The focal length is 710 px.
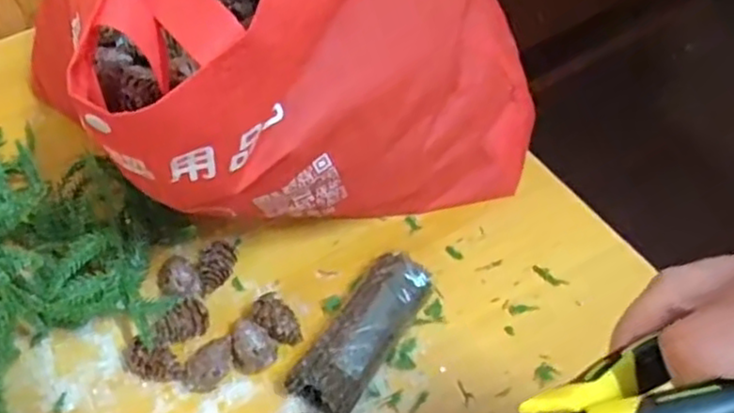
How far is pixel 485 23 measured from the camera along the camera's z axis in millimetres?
476

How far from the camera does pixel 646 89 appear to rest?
759 mm

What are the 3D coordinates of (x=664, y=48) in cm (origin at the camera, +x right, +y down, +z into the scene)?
(27.2, -14.6, 70.7)

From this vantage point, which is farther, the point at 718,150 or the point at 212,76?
the point at 718,150

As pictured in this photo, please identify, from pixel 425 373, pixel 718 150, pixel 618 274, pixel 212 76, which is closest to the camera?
pixel 212 76

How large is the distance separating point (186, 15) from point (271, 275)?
209mm

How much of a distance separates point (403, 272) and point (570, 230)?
0.417ft

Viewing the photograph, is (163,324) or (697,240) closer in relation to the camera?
(163,324)

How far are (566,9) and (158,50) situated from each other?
0.586 meters

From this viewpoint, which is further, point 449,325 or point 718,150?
point 718,150

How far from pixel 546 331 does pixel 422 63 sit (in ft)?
0.584

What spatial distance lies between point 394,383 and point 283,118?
16.8 cm

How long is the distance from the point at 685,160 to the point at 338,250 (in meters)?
0.455

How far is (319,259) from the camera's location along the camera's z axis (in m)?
0.469

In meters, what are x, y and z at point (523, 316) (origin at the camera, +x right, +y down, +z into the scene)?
(0.094, 0.068, 0.453)

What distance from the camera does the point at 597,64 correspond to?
2.613 feet

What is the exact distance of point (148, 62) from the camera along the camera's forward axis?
30.0 cm

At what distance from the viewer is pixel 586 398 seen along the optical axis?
0.703ft

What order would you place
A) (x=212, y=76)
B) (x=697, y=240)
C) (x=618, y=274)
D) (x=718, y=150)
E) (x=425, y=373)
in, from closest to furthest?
(x=212, y=76) < (x=425, y=373) < (x=618, y=274) < (x=718, y=150) < (x=697, y=240)

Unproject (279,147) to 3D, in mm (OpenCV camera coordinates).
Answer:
(-47, -31, 373)

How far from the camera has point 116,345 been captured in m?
0.421

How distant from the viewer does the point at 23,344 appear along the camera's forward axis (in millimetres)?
415

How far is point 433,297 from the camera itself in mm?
456
